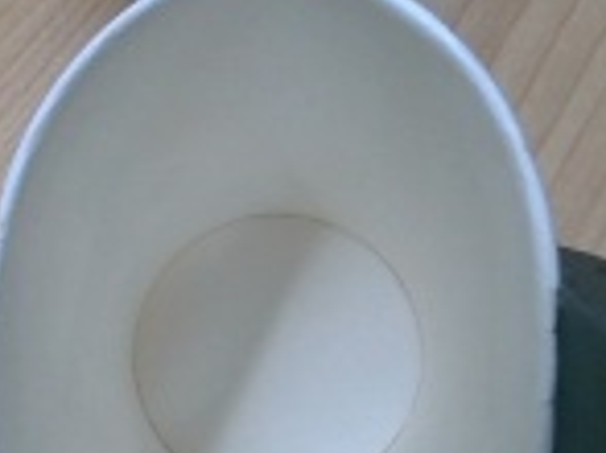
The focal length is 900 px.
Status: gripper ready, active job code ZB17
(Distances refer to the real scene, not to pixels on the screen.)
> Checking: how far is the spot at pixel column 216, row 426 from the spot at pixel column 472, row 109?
0.08 m.
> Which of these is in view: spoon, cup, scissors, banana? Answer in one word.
Cup
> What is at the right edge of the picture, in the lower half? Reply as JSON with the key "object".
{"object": "a dark, nearly black object, only partly in view"}
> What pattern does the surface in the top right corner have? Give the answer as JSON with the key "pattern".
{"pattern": "wood grain with straight lines"}
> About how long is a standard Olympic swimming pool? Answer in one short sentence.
An Olympic swimming pool is 50 metres long.
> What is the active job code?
The active job code is ZB17.
